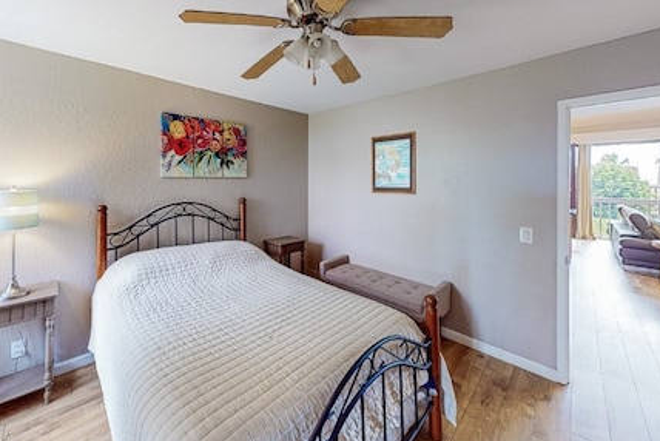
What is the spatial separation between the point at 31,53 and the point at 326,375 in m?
2.96

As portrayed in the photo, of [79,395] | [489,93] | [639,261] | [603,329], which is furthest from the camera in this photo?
[639,261]

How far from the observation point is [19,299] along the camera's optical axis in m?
2.00

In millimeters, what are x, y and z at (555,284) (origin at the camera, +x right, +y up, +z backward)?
(1711, -474, -2473)

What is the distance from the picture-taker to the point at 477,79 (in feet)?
8.97

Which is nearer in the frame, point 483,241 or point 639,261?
point 483,241

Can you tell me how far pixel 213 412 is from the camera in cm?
112

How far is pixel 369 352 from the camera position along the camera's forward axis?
4.73 ft

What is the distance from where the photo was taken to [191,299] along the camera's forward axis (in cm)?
216

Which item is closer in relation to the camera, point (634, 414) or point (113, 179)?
point (634, 414)

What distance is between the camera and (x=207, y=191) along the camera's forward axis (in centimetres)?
321

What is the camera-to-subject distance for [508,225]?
267 cm

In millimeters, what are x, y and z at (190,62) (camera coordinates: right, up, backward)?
(-1130, 1281, -2418)

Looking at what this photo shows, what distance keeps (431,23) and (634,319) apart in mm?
3964

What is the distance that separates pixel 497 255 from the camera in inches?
109

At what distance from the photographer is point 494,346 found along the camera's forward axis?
284 centimetres

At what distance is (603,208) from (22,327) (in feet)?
34.3

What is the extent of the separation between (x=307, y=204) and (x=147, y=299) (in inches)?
97.5

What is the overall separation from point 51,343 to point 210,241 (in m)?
1.44

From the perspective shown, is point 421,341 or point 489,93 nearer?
point 421,341

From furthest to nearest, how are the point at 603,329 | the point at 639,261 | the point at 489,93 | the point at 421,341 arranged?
the point at 639,261 → the point at 603,329 → the point at 489,93 → the point at 421,341

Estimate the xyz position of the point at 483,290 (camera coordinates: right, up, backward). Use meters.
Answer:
(1.35, -0.61, -2.86)

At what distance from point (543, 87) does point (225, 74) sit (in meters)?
2.59
